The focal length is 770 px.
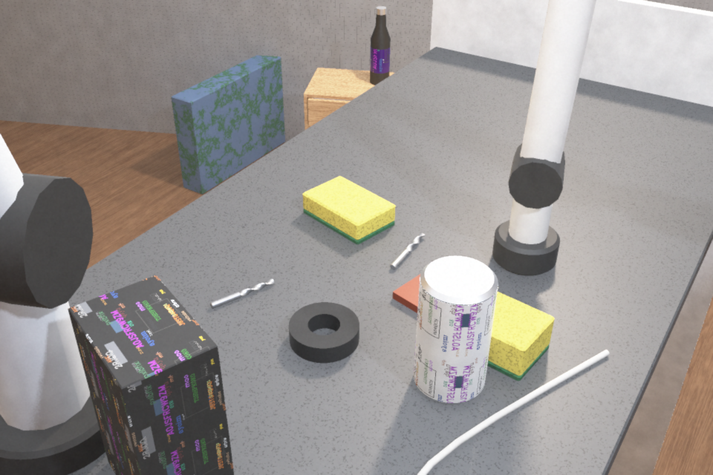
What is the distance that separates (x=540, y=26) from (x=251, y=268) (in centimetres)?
74.6

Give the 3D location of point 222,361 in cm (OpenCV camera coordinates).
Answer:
(-12.9, 11.9, 73.5)

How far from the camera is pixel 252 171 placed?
1.045 meters

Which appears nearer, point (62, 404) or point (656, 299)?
point (62, 404)

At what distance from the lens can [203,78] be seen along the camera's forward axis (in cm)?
304.6

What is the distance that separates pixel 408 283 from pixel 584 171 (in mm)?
369

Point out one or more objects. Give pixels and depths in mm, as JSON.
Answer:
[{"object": "sponge", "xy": [349, 209], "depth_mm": 909}]

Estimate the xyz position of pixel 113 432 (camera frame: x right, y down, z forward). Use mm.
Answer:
(-178, 143, 561)

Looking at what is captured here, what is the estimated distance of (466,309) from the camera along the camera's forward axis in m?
0.625

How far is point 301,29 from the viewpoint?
9.417ft

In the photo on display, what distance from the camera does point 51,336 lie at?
1.913ft

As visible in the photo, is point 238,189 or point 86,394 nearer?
point 86,394

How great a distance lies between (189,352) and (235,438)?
180 millimetres

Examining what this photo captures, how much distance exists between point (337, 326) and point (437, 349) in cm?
14.2

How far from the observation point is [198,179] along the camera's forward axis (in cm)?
276.4

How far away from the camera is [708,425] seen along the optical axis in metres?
1.893

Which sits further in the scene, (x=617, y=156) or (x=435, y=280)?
(x=617, y=156)

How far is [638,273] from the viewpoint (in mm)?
856
